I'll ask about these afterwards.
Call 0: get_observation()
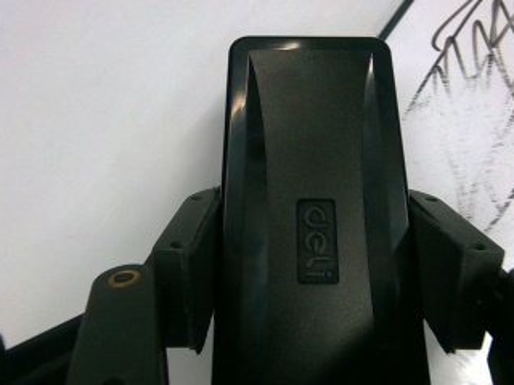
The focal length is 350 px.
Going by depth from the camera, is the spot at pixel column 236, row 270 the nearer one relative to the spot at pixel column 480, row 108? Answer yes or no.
Yes.
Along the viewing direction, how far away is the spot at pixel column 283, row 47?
Roughly 94 millimeters.
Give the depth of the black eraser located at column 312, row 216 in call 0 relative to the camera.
Roughly 80 millimeters.
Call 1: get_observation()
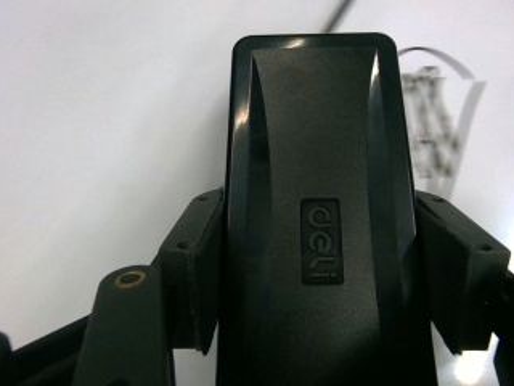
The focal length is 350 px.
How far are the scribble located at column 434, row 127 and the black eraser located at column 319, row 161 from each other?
67 millimeters or so.
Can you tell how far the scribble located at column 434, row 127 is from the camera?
123 millimeters or so.
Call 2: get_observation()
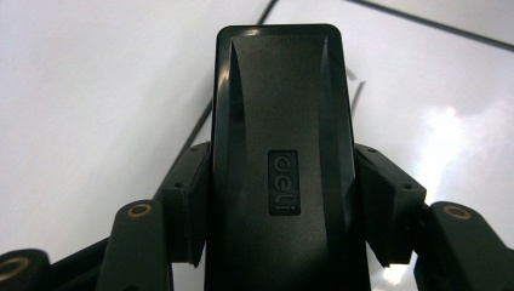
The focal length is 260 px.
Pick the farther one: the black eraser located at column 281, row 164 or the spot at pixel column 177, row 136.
The spot at pixel column 177, row 136 sits farther back.
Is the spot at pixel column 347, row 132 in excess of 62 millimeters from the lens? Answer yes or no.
Yes.
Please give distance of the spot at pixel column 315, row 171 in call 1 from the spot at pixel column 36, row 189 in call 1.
Somewhere around 124 millimeters.
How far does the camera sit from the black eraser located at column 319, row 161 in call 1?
Roughly 83 millimeters from the viewpoint.
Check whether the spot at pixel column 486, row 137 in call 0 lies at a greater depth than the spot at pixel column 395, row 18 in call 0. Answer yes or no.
No.
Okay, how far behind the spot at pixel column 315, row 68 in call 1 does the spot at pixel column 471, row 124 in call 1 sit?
Depth difference is 31 millimeters.
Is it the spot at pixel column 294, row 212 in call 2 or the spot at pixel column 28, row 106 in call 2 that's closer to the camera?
The spot at pixel column 294, row 212 in call 2 is closer.
